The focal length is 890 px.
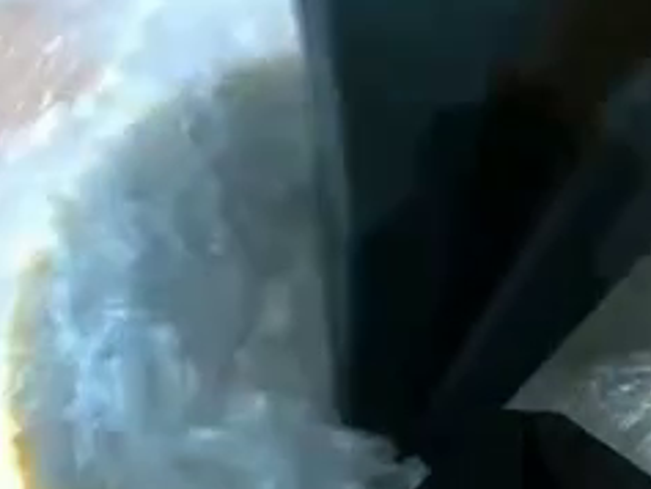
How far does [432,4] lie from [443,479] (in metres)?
0.05

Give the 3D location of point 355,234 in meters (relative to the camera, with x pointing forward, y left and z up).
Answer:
(0.104, -0.004, 0.001)

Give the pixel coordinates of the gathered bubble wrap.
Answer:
(374, 468)

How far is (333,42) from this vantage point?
0.298 ft

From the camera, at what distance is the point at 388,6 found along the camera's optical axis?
0.09m

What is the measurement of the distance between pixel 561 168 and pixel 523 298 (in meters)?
0.02

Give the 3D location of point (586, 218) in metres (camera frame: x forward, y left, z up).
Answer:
(0.098, -0.030, 0.003)

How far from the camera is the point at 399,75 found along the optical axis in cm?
9.3

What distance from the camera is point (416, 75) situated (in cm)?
9.3

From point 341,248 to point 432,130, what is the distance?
1.9 cm

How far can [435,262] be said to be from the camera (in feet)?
0.35

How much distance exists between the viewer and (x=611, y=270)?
0.335 ft

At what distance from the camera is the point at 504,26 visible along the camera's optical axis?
91 mm

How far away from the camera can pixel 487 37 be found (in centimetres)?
9.1
